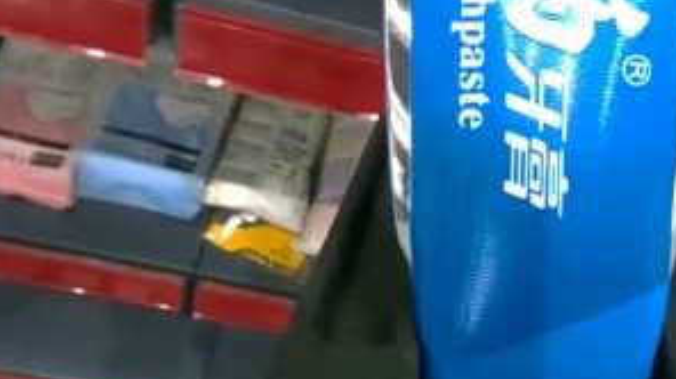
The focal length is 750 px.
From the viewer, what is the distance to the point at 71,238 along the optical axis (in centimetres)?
76.7

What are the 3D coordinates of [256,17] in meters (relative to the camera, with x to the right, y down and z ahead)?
(-0.042, -0.088, 0.390)

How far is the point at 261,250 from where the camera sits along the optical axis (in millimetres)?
781

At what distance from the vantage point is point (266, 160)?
78.0cm

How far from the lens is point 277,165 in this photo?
779mm

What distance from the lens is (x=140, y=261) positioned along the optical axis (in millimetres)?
769

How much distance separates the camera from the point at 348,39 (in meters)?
0.39

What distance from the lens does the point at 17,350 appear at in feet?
3.68

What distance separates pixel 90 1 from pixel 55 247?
16.65 inches

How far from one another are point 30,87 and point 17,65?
1.15 inches

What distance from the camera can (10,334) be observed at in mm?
1128

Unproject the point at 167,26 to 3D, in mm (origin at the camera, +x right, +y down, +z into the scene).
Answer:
(-89, -86, 406)

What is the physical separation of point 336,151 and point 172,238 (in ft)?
0.60

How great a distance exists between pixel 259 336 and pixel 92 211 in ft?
1.41

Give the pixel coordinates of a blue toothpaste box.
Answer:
[544, 35]
